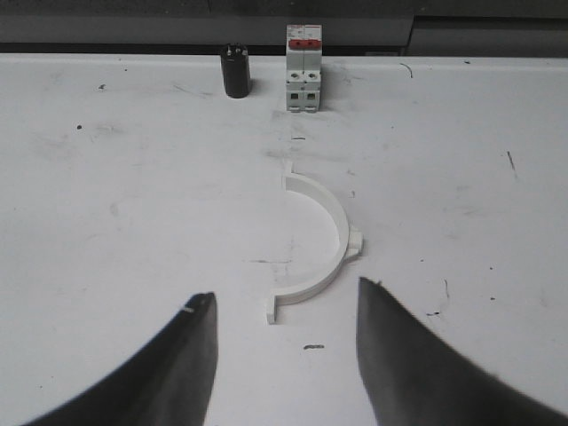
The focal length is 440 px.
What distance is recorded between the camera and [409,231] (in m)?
0.388

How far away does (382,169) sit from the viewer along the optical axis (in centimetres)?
42.9

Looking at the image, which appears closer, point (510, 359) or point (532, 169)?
point (510, 359)

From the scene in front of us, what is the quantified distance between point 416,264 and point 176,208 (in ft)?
0.723

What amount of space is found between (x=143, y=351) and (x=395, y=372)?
0.158 feet

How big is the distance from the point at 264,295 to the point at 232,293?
1.06 inches

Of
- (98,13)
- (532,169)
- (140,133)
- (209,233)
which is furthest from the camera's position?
(98,13)

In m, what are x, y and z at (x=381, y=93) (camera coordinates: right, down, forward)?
(0.112, -0.122, 0.492)

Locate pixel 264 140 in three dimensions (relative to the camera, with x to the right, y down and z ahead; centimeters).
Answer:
(-1.8, -6.5, 45.5)

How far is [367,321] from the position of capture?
0.102 metres

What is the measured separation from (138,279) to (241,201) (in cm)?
11.4

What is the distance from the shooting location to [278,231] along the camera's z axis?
392mm

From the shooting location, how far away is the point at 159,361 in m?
0.080

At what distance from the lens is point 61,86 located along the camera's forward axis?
0.507 meters

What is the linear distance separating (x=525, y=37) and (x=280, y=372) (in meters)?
0.463

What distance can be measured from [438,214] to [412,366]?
0.344m

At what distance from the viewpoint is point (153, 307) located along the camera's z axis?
0.352 metres

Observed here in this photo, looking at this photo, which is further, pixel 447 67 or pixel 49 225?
pixel 447 67

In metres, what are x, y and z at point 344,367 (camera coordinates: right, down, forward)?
(0.047, 0.121, 0.322)

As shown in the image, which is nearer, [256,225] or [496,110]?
[256,225]

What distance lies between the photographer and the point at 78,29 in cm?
52.5

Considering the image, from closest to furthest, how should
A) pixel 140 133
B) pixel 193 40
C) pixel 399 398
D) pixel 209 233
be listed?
pixel 399 398 < pixel 209 233 < pixel 140 133 < pixel 193 40

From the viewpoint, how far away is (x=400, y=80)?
1.653ft
